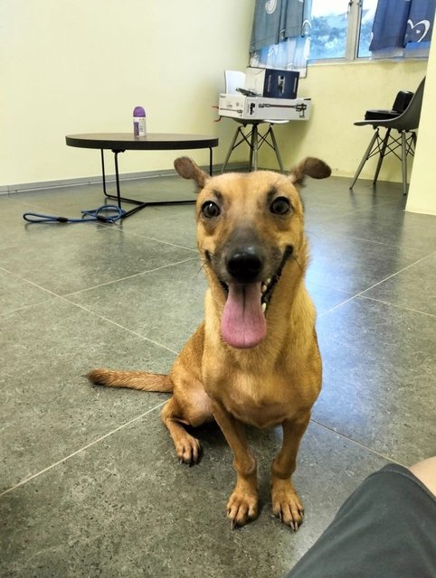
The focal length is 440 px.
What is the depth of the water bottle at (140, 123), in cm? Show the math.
Endpoints: (139, 106), (139, 136)
True span ≈ 30.4 cm
Span in pixels = 136 − 106 = 30 px
Distance from the camera = focal length × true span ÷ span in pixels = 440 × 30.4 ÷ 30 = 445.9 cm
